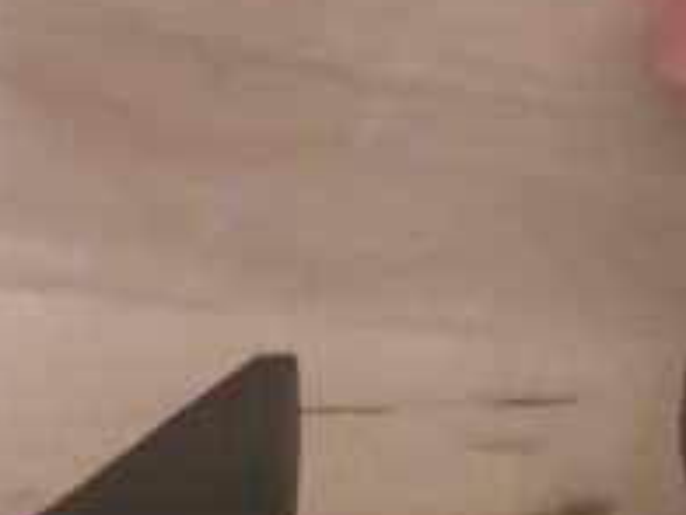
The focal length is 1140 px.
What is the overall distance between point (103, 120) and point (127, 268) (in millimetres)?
25

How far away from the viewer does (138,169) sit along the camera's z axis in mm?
178

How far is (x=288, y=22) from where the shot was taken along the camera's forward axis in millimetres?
170

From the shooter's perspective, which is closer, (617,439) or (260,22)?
(260,22)

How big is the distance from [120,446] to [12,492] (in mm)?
20

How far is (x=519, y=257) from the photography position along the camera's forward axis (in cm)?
18.8

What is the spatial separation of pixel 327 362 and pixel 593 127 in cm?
5.9

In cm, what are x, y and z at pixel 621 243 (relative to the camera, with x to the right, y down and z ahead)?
(4.7, -0.2, 18.8)

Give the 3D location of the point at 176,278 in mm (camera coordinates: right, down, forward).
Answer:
(-27, 3, 185)

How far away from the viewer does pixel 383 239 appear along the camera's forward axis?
185mm

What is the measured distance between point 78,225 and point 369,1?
0.058m

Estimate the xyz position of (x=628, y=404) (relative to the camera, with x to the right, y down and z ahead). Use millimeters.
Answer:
(51, 26, 200)

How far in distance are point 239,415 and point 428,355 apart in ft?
0.349

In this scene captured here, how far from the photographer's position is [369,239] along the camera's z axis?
0.185m

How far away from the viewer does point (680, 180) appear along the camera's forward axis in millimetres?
184

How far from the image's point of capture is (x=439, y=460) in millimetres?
203

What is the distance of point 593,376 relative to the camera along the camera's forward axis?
19.8 centimetres

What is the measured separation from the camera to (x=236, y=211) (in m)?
0.181

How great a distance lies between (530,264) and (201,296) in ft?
0.179
